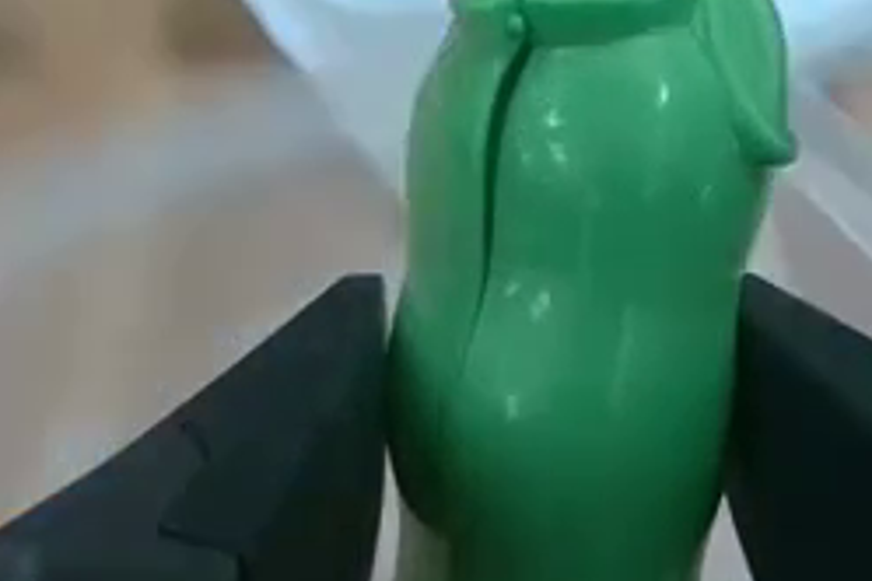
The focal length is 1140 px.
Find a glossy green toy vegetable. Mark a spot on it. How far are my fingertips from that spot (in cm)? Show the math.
Where the fingertips would meet: pixel (549, 322), depth ≈ 10.9 cm
Glossy green toy vegetable: pixel (597, 138), depth ≈ 8.2 cm
Ahead = object depth - fingertip depth = 8.2 - 10.9 = -2.7 cm
Right of the fingertips ≈ 0.1 cm
Down from the fingertips ≈ -1.8 cm
Distance = sqrt(ahead^2 + right^2 + down^2) = sqrt((-2.7)^2 + 0.1^2 + (-1.8)^2) = 3.2 cm
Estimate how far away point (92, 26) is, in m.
0.249
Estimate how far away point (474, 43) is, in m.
0.087
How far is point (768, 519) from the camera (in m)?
0.090
